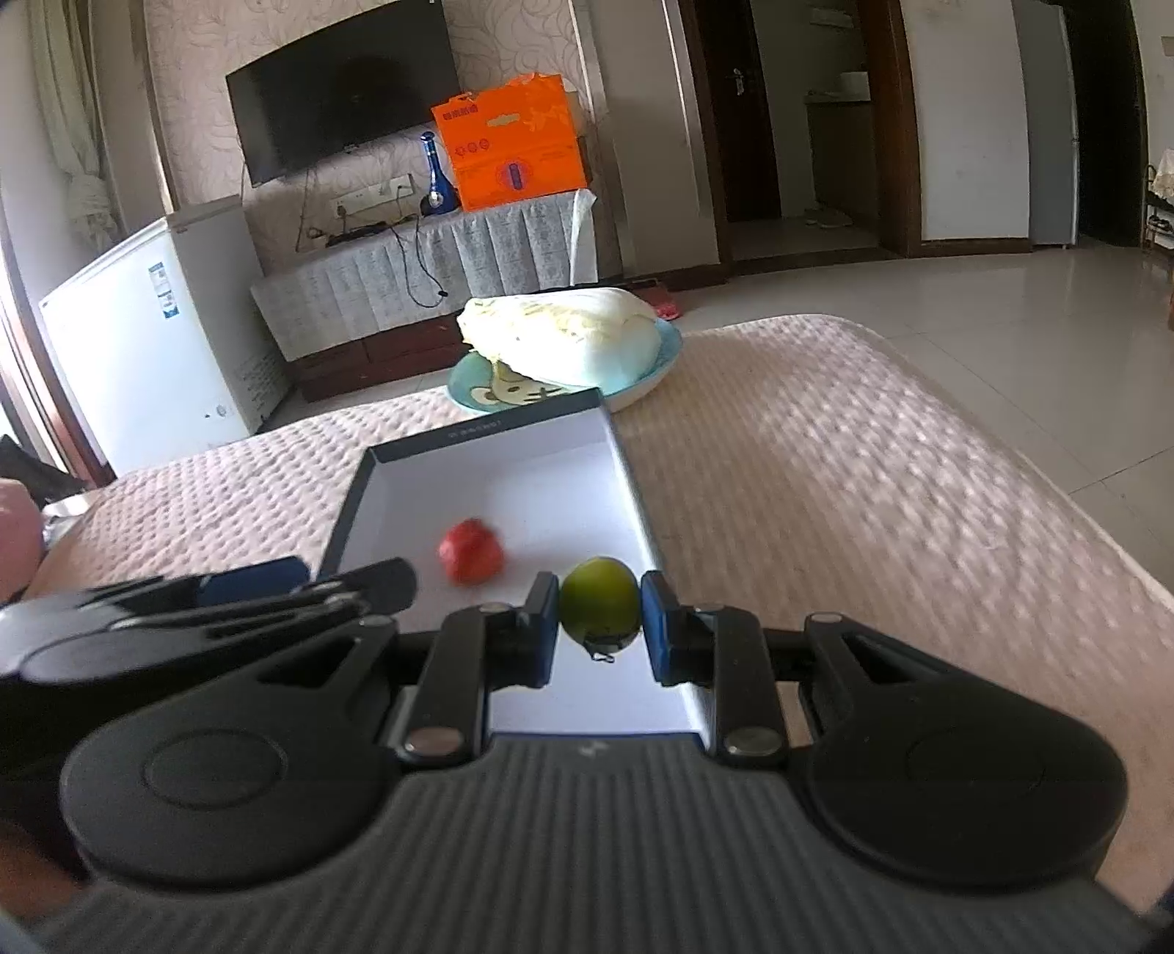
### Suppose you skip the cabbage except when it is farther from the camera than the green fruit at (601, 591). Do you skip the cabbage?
no

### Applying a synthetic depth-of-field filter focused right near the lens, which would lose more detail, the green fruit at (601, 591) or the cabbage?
the cabbage

